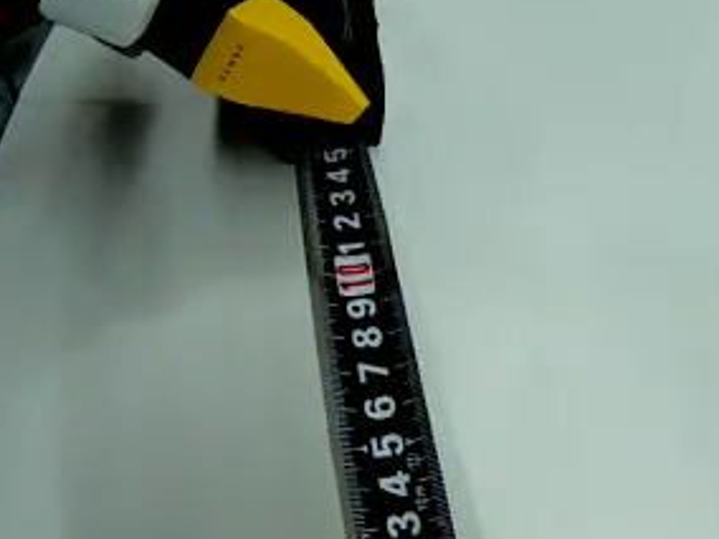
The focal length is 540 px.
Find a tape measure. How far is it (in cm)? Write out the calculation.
Pixel: (388, 464)
Opposite edges: (329, 411), (420, 391)
Apparent span = √((420 − 329)² + (411 − 391)²) = 93 px
True span ≈ 2.2 cm
Distance from the camera = focal length × true span / apparent span = 540 × 2.2 / 93 = 12.8 cm
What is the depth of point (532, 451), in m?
0.140
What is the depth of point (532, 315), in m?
0.155
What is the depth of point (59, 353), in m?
0.159
